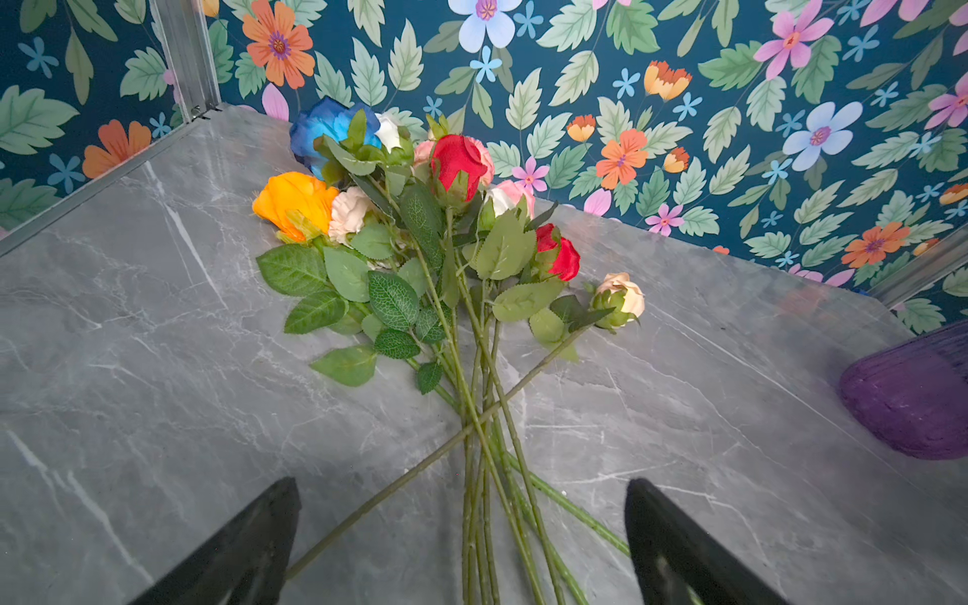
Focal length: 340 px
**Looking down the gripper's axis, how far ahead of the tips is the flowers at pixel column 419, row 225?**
around 21.1 centimeters

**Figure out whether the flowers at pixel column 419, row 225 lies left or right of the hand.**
left

